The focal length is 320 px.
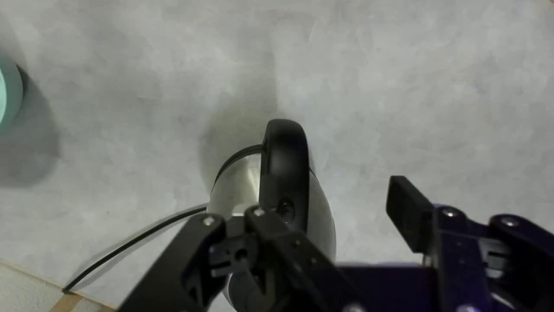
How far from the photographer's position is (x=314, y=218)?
0.311 metres

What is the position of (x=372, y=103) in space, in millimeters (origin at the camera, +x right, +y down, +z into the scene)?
(139, -79, 468)

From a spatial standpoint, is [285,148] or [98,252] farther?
[98,252]

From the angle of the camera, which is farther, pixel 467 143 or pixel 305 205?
pixel 467 143

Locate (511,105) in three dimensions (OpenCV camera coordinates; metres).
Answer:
(0.354, -0.080, 0.482)

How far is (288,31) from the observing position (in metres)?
0.433

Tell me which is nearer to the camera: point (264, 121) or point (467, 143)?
point (264, 121)

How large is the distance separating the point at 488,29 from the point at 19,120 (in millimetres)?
669

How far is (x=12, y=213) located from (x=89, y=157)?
15.1 centimetres

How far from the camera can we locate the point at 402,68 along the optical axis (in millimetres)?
457

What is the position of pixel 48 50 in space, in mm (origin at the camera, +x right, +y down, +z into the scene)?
(-303, -141, 421)

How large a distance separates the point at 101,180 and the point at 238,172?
230 millimetres

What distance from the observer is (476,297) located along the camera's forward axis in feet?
0.237

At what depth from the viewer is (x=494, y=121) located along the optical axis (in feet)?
1.598

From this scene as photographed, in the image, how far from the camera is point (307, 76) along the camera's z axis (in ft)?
1.480

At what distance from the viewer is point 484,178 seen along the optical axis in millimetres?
513

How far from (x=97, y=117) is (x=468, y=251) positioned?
0.478 m

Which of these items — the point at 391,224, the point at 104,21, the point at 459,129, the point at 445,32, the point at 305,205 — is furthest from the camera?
the point at 391,224

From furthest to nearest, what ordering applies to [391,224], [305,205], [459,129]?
[391,224] → [459,129] → [305,205]

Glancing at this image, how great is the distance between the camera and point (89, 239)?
0.495m

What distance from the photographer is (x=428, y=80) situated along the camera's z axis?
464mm

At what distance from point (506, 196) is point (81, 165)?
66.8 centimetres

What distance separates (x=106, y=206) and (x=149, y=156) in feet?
0.349
